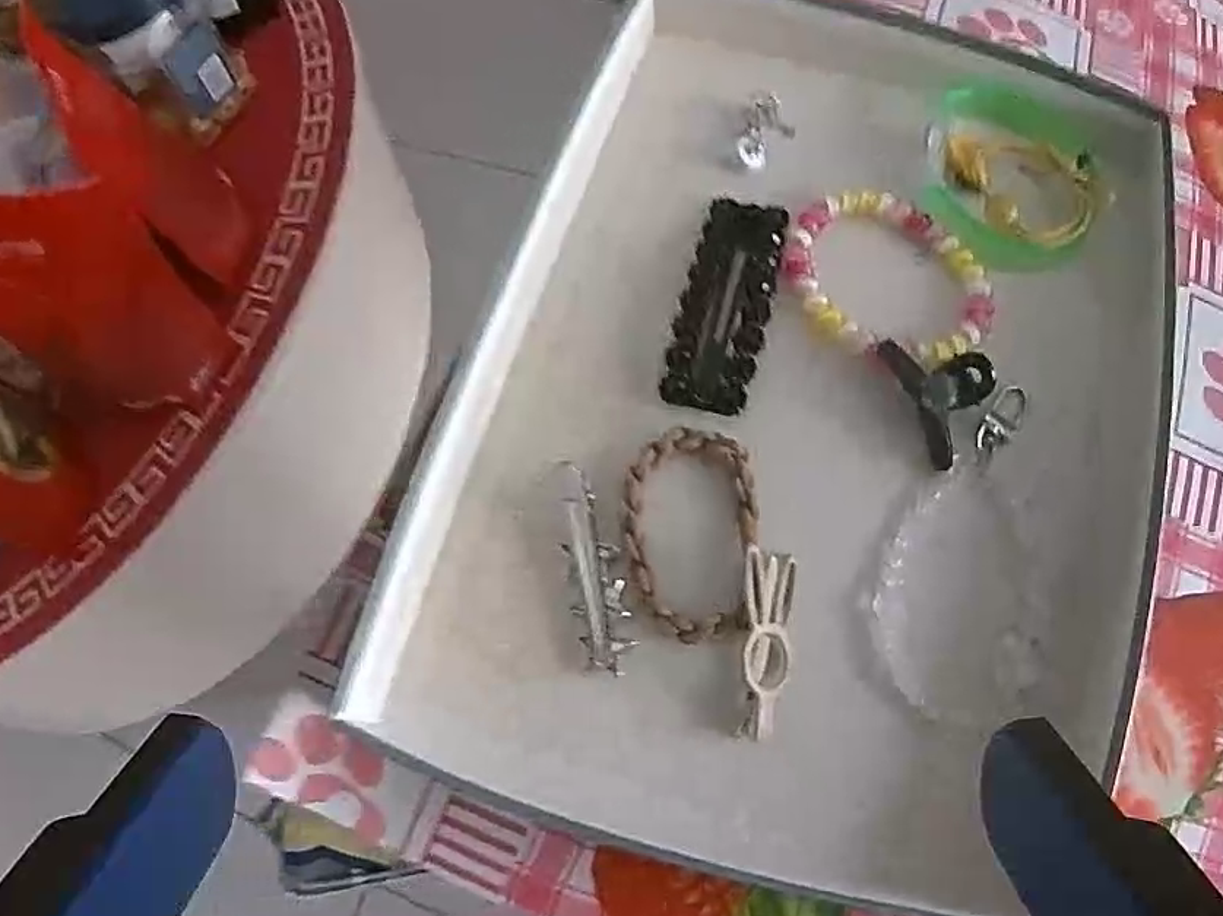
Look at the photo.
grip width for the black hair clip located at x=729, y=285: 29 millimeters
